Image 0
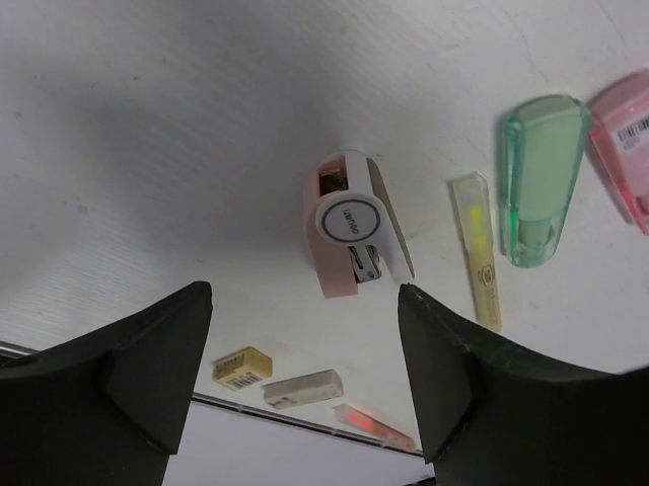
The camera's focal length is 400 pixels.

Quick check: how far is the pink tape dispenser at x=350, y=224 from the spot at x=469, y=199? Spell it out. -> two inches
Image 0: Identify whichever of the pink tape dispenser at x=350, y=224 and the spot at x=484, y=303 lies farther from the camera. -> the spot at x=484, y=303
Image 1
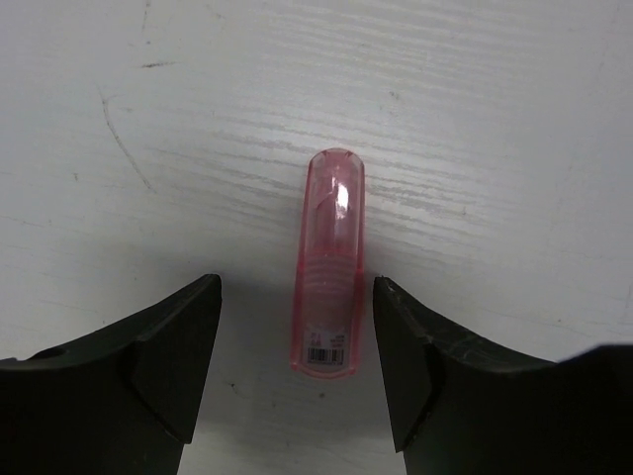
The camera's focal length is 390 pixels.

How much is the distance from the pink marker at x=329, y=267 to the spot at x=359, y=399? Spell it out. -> two inches
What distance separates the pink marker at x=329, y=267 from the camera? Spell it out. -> six inches
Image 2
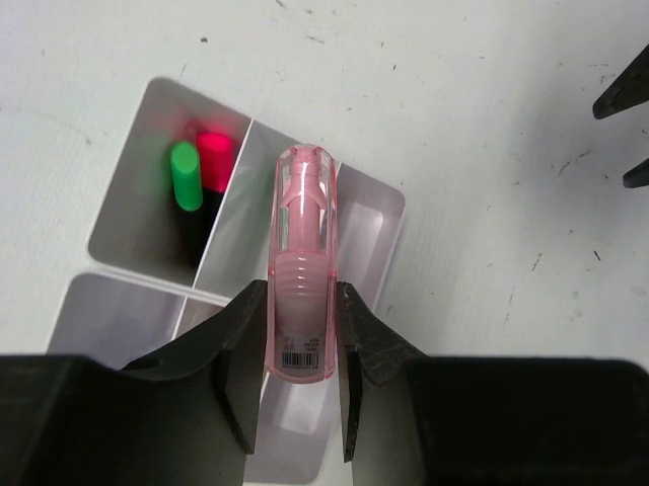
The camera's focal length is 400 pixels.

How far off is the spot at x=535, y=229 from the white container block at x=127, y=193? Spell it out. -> twelve inches
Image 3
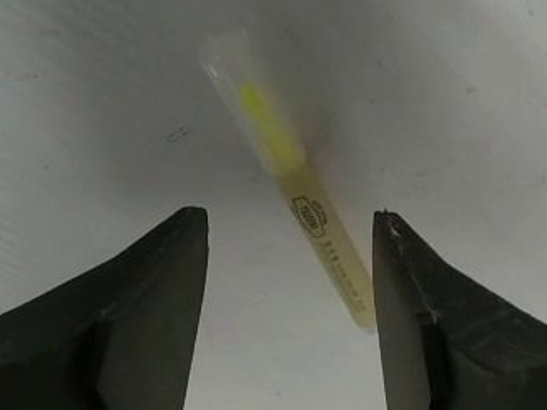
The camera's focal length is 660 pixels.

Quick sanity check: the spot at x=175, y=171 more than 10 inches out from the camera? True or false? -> false
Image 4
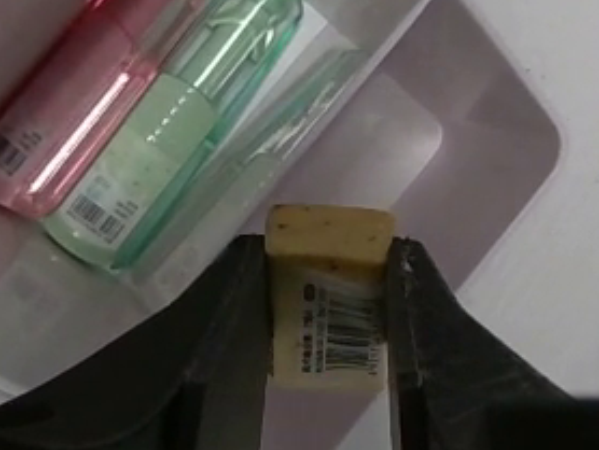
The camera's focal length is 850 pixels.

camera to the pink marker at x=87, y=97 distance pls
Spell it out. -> eight inches
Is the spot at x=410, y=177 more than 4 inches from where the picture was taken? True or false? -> true
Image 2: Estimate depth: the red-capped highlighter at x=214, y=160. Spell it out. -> ten inches
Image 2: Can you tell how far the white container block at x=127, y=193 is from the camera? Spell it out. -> eight inches
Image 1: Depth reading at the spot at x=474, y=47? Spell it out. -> six inches
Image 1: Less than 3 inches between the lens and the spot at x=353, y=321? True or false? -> false
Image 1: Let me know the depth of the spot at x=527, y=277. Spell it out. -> six inches
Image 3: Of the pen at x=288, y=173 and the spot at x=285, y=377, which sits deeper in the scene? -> the spot at x=285, y=377
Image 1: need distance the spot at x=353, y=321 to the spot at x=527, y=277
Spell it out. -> three inches
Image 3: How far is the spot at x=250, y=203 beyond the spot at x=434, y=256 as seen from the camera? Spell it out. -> three inches
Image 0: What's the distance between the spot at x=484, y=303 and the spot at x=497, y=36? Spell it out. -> five inches
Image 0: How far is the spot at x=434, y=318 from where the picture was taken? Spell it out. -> four inches
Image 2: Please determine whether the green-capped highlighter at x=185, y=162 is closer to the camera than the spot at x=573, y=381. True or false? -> false
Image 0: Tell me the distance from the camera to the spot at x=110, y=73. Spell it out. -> five inches
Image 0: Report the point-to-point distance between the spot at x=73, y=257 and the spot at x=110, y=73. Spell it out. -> four inches
